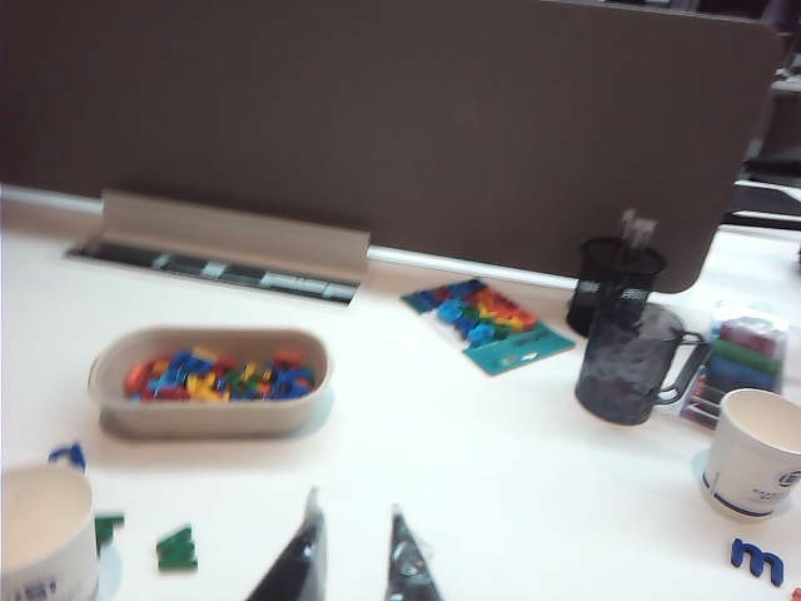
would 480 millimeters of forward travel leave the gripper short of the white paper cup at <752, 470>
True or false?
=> false
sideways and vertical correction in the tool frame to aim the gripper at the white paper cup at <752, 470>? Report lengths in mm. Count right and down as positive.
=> 258, 245
